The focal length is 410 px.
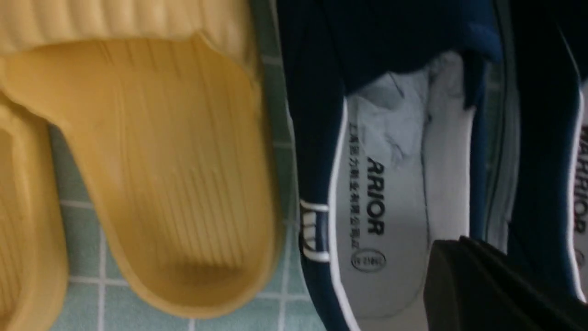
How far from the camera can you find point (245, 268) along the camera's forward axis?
213 millimetres

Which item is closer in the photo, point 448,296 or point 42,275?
point 448,296

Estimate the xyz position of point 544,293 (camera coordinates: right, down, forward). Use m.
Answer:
(0.052, 0.026, 0.087)

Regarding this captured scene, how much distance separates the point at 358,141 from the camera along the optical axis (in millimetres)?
222

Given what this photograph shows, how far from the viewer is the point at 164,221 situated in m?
0.212

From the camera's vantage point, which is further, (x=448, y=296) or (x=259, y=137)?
(x=259, y=137)

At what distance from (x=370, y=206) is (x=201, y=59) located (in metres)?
0.116

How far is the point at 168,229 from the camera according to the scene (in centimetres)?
21.2

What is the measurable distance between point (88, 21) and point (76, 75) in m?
0.048

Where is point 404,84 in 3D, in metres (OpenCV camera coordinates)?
(0.057, -0.045, 0.219)

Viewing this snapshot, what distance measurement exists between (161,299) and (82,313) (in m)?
0.066

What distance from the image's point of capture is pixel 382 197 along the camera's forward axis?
8.99 inches

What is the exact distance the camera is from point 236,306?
209mm

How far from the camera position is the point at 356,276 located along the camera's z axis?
234 mm

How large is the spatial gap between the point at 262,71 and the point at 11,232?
149mm

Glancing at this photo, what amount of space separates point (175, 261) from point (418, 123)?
0.481 feet

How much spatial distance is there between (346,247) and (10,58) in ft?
0.583

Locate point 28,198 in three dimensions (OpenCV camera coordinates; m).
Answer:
(-0.122, 0.013, 0.190)

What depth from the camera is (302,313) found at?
0.239m

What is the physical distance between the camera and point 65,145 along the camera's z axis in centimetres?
21.9
